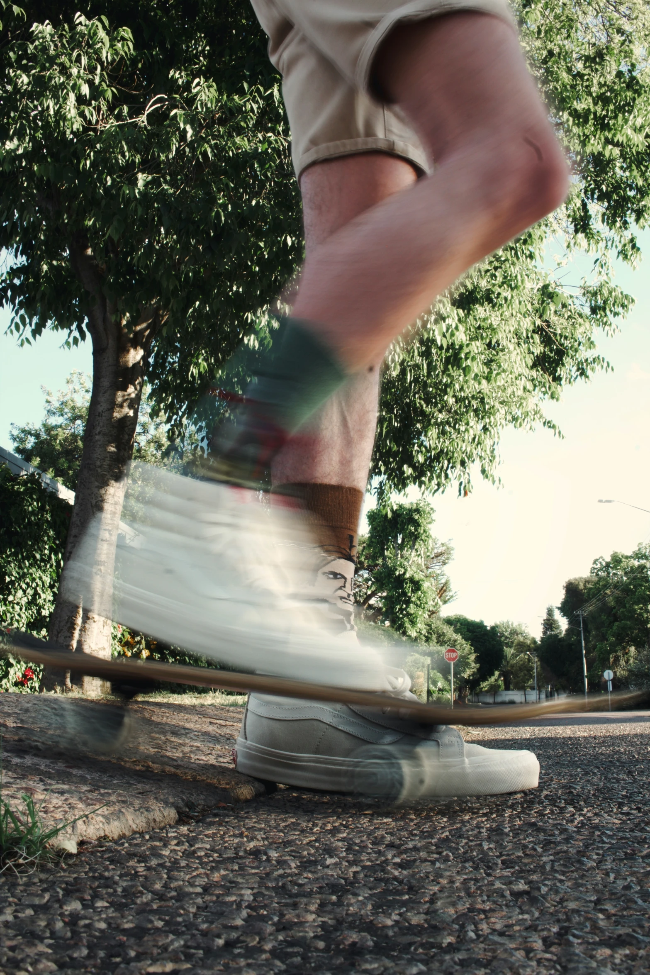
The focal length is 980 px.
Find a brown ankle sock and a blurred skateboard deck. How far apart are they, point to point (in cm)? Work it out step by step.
Brown ankle sock: at (330, 515), depth ≈ 96.6 cm
Blurred skateboard deck: at (297, 690), depth ≈ 85.6 cm
Difference across the image ≈ 15.3 cm
Depth difference = 96.6 − 85.6 = 11.0 cm
Distance = √(difference across the image² + depth difference²) = √(15.3² + 11.0²) = 18.8 cm
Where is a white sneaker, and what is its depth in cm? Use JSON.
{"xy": [222, 581], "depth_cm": 91.3}
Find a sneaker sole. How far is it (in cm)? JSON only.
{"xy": [393, 770], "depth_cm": 93.6}
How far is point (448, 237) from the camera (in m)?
0.897
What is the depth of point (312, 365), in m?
0.908
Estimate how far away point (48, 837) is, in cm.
67.1
